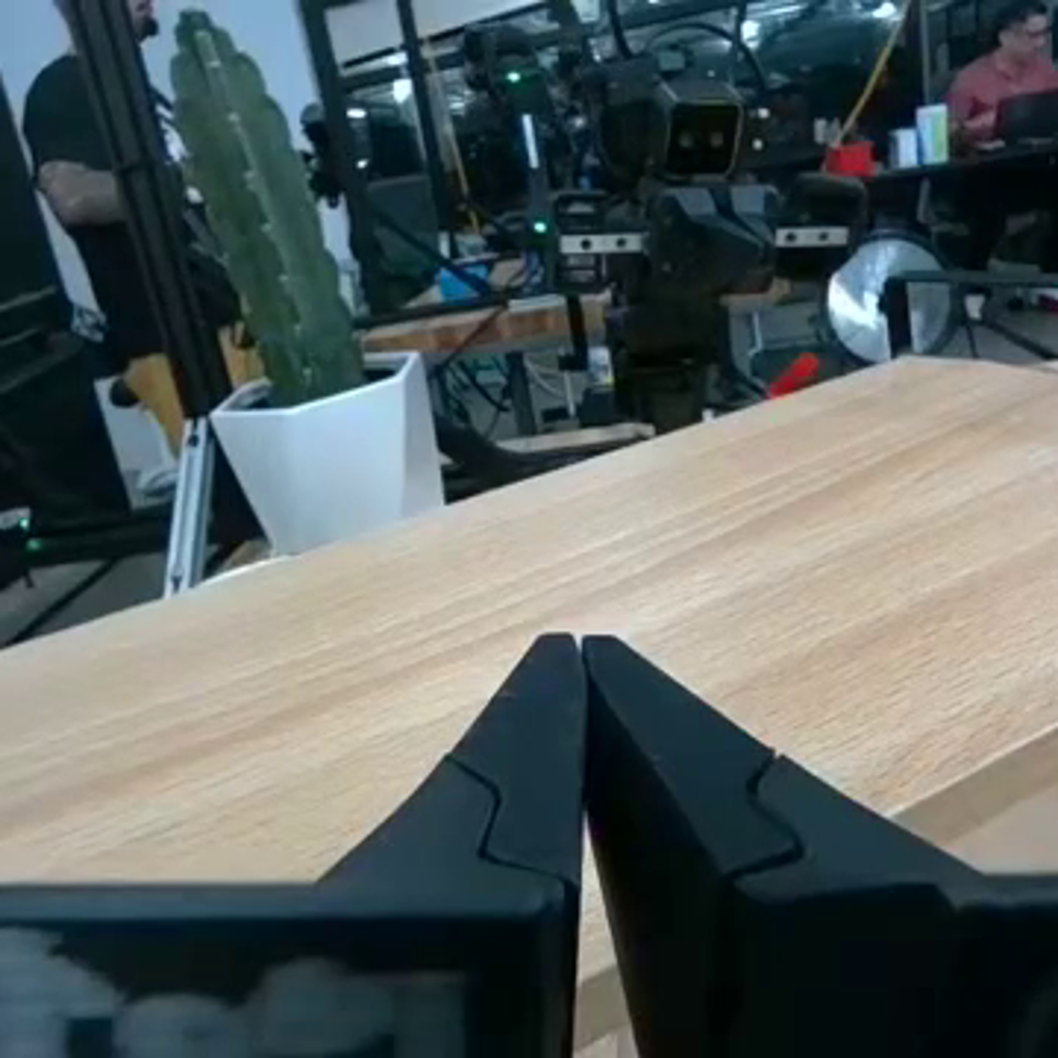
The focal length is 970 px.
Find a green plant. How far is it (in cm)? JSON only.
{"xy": [248, 174], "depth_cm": 57.2}
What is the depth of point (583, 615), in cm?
22.2
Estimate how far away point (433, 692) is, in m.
0.201
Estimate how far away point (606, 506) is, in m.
0.283
